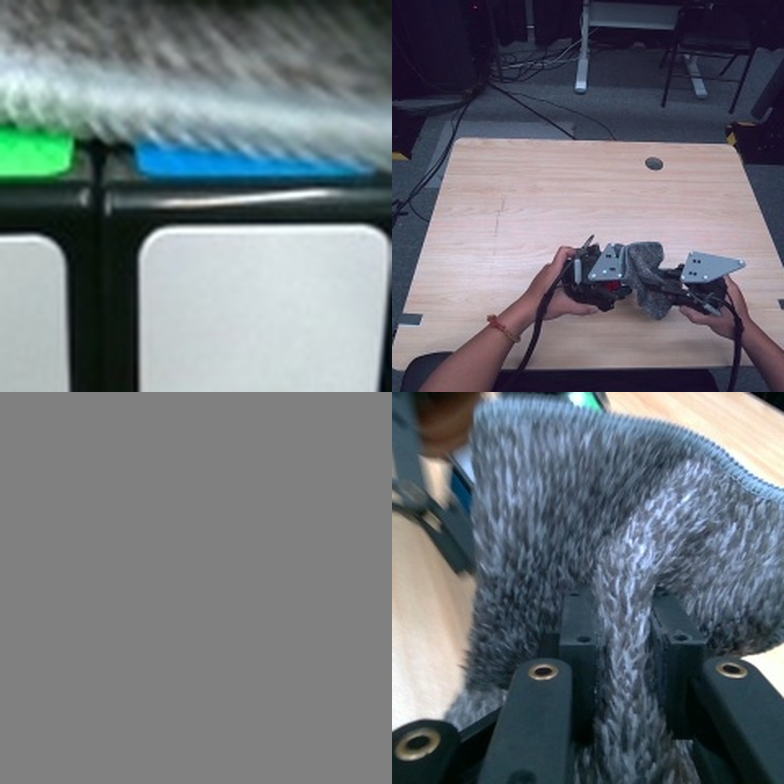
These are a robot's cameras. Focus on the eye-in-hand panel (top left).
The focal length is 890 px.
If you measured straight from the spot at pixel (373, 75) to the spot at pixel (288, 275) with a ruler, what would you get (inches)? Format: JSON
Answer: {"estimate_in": 0.9}
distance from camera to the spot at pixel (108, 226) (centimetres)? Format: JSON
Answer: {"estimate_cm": 6.0}
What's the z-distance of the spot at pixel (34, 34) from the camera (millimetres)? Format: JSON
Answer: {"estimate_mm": 85}
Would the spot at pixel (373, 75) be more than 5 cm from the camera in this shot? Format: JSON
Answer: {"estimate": true}
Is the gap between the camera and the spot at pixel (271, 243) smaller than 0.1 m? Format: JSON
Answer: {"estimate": true}
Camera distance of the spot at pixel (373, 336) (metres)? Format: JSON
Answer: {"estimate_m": 0.063}
